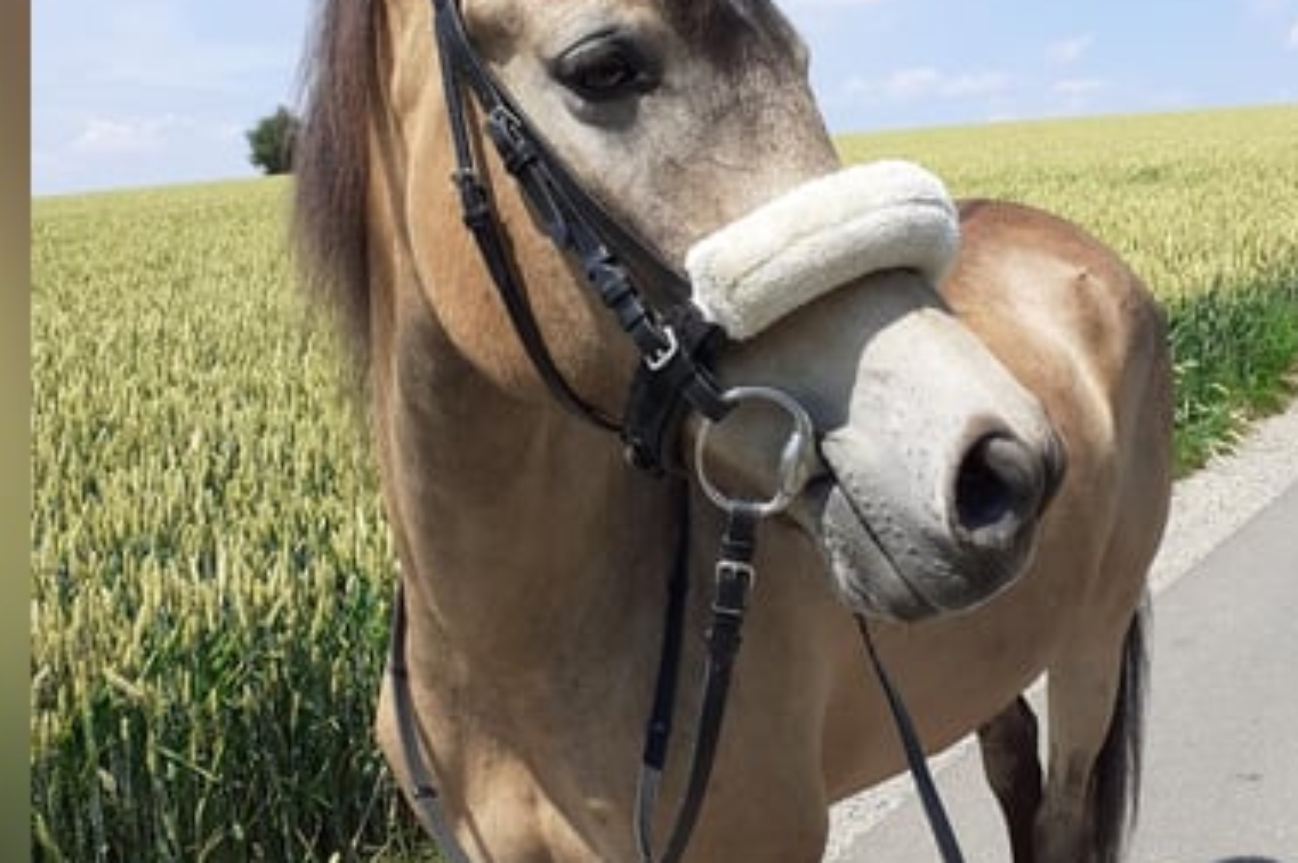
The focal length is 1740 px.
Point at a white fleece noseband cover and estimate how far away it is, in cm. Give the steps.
Position in the image: (823, 241)
Edge pixels: (693, 285), (946, 196)
Size in the image = sqrt((946 - 693)^2 + (285 - 196)^2) = 268 px
Real size ≈ 18.0 cm
Depth = focal length * real size / size in the image = 1740 * 18.0 / 268 = 116.9 cm
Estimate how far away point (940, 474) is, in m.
1.139
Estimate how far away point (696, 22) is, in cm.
123.7
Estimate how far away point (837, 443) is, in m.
1.192
